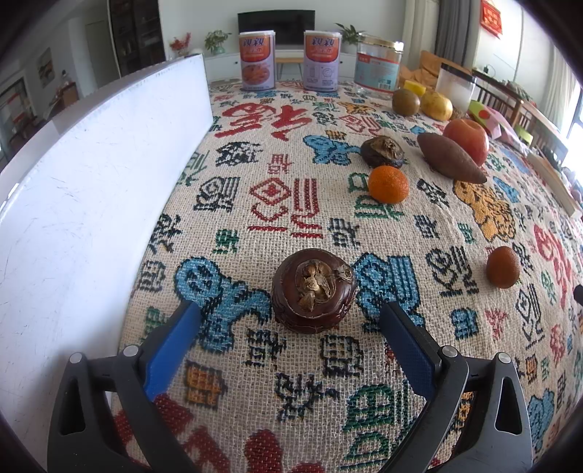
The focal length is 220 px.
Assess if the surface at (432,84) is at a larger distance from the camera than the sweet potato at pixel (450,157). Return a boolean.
True
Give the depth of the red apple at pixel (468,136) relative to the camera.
17.4 centimetres.
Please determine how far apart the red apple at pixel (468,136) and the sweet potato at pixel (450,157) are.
5.4 centimetres.
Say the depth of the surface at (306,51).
28.2 centimetres.
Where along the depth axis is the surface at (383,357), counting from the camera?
9.7 centimetres.
